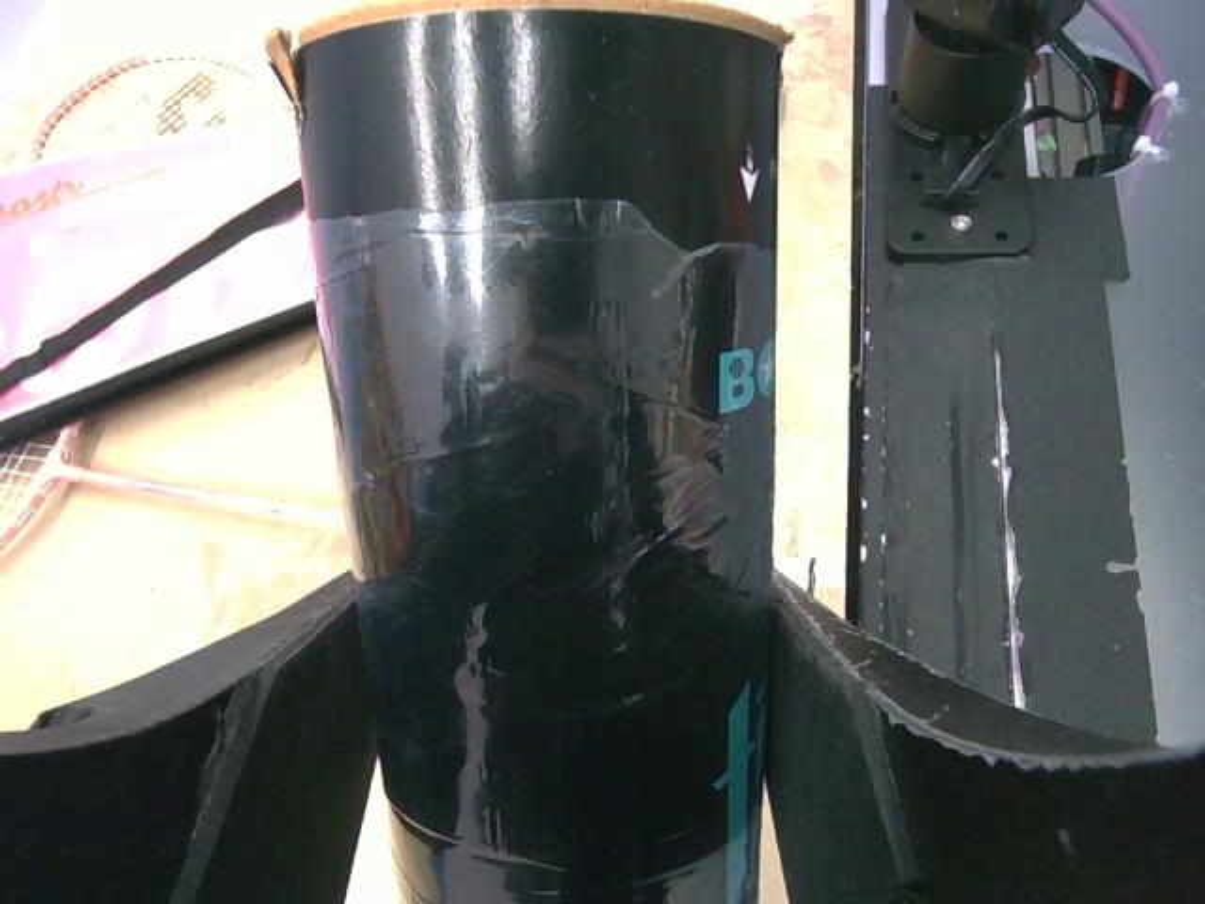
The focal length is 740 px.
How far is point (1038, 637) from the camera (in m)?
0.300
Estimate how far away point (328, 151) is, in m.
0.083
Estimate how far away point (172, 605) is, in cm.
38.8
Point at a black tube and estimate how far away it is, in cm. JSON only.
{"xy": [541, 189], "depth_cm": 7.6}
